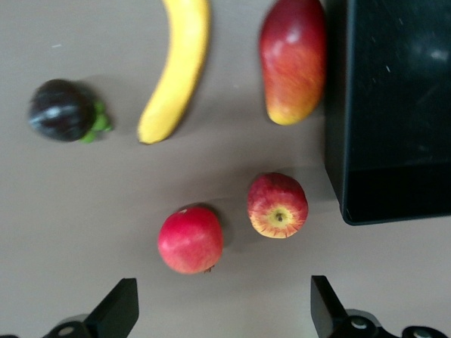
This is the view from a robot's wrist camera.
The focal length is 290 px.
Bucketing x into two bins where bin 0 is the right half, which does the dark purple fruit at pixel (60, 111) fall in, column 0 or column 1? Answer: Column 1
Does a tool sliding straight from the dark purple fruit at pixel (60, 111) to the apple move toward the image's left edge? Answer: No
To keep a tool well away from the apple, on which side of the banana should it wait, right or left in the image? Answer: Left
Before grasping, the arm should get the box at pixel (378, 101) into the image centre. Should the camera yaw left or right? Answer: Right
